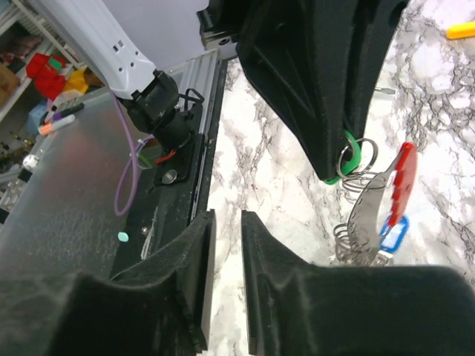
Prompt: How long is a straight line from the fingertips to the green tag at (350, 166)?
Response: About 67 mm

